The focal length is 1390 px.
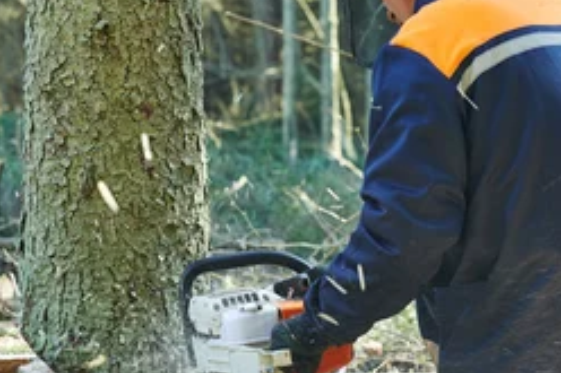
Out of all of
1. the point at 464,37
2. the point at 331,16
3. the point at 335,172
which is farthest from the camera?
the point at 331,16

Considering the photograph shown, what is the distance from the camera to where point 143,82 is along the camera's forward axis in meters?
4.31

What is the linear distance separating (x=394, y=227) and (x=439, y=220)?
0.13 meters

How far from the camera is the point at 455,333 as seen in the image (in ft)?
13.6

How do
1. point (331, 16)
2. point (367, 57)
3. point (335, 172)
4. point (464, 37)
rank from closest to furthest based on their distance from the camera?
1. point (464, 37)
2. point (367, 57)
3. point (335, 172)
4. point (331, 16)

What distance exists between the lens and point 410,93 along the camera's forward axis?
3.88 m

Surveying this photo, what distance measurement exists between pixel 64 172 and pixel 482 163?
1300mm

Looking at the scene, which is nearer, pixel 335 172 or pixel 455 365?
pixel 455 365

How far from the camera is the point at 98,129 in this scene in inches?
169

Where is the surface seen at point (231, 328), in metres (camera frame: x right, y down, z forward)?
(-0.14, 0.41, 4.04)

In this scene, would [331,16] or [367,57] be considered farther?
[331,16]

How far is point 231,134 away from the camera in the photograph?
21.4 meters

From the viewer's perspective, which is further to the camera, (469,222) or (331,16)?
(331,16)

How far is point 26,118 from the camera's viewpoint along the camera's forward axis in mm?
4434

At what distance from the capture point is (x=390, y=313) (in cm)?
393

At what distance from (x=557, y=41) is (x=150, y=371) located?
1603 millimetres

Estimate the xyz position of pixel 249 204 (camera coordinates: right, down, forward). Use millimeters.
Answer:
(-247, 146, 11199)

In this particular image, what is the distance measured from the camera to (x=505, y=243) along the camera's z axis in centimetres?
395

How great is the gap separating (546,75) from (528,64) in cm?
6

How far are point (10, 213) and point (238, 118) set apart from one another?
1326cm

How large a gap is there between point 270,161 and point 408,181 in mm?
11488

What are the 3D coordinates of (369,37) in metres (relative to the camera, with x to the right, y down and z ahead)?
(0.31, -0.52, 4.90)

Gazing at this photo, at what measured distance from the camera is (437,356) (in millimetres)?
4274
